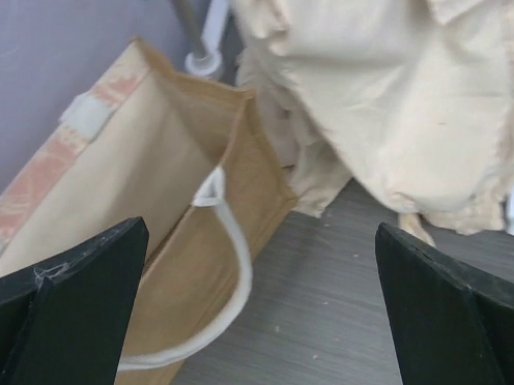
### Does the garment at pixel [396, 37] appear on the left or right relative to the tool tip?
right

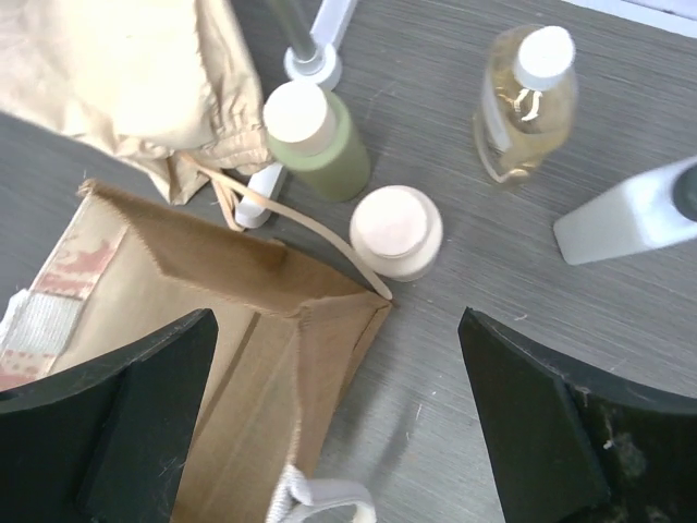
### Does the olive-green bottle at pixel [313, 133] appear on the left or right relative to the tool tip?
left

